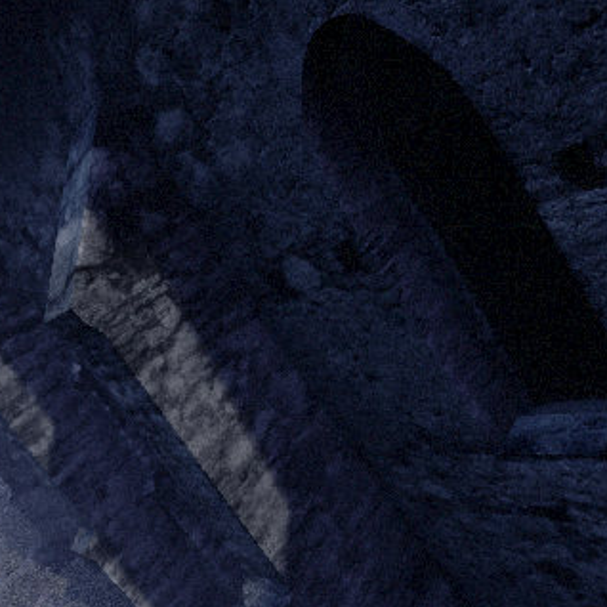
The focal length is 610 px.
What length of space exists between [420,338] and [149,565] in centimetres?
617

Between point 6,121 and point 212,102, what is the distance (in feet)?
8.92

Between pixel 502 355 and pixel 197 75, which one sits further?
pixel 502 355

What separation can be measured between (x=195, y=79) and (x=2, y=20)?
195 centimetres

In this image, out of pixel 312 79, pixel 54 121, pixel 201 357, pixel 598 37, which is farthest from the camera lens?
pixel 54 121

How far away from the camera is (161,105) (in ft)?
12.9

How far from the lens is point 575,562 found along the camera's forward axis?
164 inches

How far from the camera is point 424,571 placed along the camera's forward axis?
17.5 ft

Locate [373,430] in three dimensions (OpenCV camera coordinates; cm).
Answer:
(51, 98, 470)

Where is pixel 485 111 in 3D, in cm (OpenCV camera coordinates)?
(77, -82, 270)

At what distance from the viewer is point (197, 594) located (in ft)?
27.7

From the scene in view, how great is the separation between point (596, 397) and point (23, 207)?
547cm

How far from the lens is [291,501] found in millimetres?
4634

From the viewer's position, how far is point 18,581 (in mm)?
13483

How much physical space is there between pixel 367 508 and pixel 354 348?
5.36 ft

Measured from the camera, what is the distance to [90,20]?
3.86 metres

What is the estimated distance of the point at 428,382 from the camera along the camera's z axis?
3981mm

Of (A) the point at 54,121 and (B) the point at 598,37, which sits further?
(A) the point at 54,121

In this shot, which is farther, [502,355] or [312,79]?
[502,355]

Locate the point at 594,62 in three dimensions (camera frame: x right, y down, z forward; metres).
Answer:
(1.06, -0.88, 2.35)

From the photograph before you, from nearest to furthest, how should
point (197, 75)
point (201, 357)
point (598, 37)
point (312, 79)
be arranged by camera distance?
point (598, 37) < point (312, 79) < point (197, 75) < point (201, 357)

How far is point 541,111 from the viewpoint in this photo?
8.42ft

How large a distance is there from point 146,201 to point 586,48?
296cm
